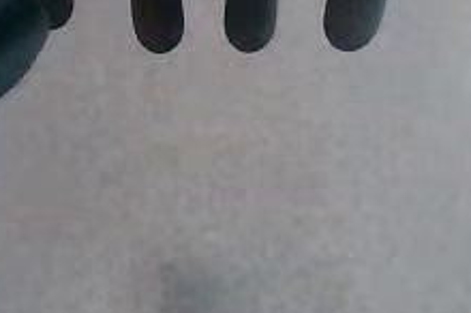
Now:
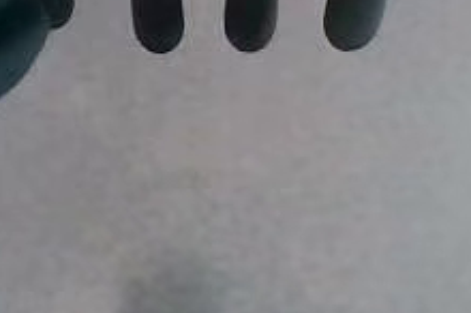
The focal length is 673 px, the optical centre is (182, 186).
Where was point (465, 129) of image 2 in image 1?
[440, 55]
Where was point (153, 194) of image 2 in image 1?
[132, 173]
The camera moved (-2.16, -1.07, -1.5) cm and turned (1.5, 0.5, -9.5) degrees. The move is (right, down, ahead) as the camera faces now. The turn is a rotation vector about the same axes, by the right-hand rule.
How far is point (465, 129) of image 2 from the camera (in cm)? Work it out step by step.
Match in image 1: (440, 55)
Lens distortion: small
With the camera's turn undone = (440, 55) rotated by (-1.5, -0.5, 9.5) degrees = (449, 117)
Disparity in x = 449 − 465 = -16 px
Pixels from centre = 449 − 182 = 267 px
Depth = (focal length × move right − pixels from centre × move ahead) ÷ disparity = (673 × (-2.16) − 267 × (-1.5)) ÷ (-16) = (-1453.68 − (-400.5)) ÷ (-16) = -1053.18 ÷ (-16) = 65.8 cm
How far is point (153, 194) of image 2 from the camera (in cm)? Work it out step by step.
Match in image 1: (132, 173)
Lens distortion: small
With the camera's turn undone = (132, 173) rotated by (-1.5, -0.5, 9.5) degrees = (128, 182)
Disparity in x = 128 − 153 = -25 px
Pixels from centre = 128 − 182 = -54 px
Depth = (focal length × move right − pixels from centre × move ahead) ÷ disparity = (673 × (-2.16) − (-54) × (-1.5)) ÷ (-25) = (-1453.68 − 81) ÷ (-25) = -1534.68 ÷ (-25) = 61.4 cm
